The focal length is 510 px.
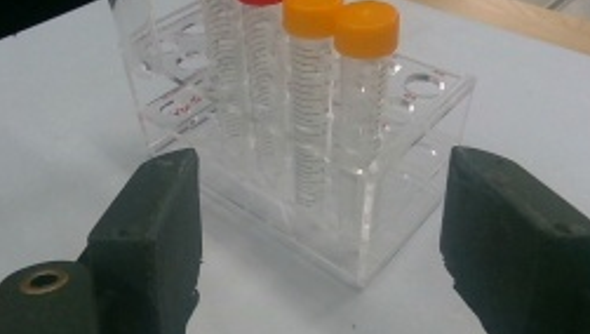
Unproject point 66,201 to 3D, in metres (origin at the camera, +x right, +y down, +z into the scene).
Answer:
(-0.125, 0.019, 0.277)

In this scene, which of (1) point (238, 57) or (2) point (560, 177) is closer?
(1) point (238, 57)

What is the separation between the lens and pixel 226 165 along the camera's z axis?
26.5 centimetres

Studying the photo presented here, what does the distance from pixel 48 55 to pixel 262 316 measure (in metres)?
0.290

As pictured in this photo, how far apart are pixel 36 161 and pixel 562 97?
33.4cm

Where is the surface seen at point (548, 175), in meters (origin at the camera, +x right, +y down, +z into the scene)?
(0.140, 0.005, 0.284)

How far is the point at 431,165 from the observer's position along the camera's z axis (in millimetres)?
242

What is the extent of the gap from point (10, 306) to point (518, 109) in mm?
325

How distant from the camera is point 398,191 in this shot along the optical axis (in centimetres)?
22.7

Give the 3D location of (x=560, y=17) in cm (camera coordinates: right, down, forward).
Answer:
(23.5, -13.2, 46.2)

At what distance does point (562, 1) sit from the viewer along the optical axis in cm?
202.0

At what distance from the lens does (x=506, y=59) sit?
0.374 metres

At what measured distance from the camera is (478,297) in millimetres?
91

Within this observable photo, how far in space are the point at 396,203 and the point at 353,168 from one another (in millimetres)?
43

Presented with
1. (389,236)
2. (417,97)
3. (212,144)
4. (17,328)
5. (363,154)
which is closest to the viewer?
(17,328)

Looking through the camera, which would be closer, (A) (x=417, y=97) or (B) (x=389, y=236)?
(A) (x=417, y=97)

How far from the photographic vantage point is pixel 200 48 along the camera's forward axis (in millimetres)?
256

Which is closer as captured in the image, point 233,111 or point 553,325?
point 553,325

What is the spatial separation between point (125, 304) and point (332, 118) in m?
0.134

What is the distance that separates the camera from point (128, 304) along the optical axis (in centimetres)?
7.2

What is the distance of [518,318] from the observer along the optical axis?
0.079m

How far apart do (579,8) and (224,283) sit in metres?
2.166

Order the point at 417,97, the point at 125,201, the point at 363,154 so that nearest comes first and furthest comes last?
the point at 125,201 < the point at 363,154 < the point at 417,97
